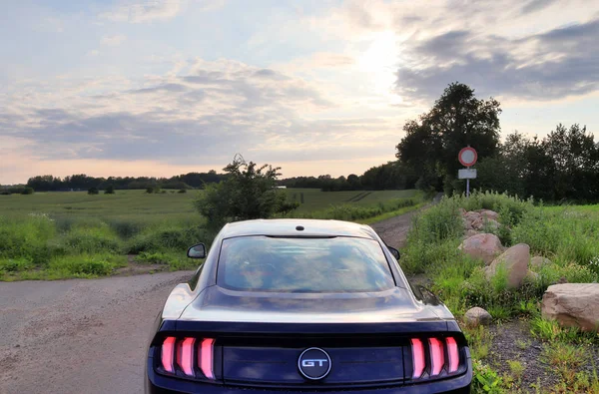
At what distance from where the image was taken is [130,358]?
5.64m

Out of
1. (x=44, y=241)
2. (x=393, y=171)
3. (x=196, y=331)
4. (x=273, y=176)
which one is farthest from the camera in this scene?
(x=393, y=171)

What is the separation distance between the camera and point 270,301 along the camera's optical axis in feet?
9.75

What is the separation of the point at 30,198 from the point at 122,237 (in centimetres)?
1111

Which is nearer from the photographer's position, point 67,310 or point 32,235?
point 67,310

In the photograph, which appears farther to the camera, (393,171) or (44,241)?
(393,171)

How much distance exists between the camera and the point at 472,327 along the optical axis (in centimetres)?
578

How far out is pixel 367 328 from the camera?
2.66 metres

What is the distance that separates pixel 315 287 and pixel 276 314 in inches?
23.7

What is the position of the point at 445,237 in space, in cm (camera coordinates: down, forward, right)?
(90, 1177, 323)

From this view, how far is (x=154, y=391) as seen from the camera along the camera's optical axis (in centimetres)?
270

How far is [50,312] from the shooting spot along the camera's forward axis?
27.1 feet

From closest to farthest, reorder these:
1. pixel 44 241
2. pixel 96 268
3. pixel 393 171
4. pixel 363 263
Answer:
pixel 363 263 → pixel 96 268 → pixel 44 241 → pixel 393 171

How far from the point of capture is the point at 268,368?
2574mm

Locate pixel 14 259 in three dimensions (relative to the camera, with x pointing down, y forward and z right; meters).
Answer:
(1.62, 13.71, -7.33)

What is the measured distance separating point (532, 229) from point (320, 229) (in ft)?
23.3

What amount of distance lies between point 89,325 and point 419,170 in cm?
5590

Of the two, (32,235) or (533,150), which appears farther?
(533,150)

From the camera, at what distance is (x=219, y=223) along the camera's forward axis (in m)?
18.6

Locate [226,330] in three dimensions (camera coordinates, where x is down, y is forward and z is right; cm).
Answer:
(66, 261, -36)

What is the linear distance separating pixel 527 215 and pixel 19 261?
12.3 meters

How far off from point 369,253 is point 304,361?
147cm

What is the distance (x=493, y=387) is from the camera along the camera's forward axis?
4.14 meters
